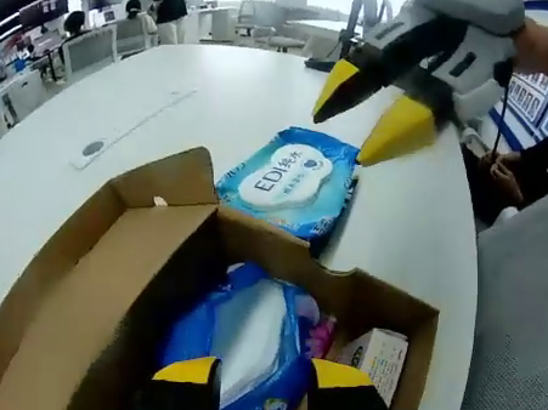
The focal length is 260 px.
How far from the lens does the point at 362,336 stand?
0.467ft

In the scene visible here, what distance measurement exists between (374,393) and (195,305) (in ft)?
0.382

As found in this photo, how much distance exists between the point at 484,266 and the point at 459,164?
9.74 inches

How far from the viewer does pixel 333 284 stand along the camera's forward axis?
14.7 centimetres

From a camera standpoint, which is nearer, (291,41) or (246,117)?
(246,117)

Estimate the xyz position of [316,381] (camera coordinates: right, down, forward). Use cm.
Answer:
(1.7, 6.6, 7.9)

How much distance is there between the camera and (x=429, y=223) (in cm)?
28.8

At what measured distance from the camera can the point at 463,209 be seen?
1.054 feet

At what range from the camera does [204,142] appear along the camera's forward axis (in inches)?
14.05

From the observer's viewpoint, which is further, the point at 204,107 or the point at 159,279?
the point at 204,107

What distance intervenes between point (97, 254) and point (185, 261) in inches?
4.57

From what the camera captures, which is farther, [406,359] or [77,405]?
[406,359]

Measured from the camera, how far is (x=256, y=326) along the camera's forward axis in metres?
0.135

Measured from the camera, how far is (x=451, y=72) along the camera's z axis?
101mm

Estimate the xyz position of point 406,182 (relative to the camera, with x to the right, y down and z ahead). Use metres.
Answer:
(0.193, -0.038, 0.339)

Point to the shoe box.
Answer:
(107, 326)

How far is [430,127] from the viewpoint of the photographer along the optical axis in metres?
0.108

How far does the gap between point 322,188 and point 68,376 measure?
0.247 metres

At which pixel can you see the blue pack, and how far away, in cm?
[241,369], 11.6 cm
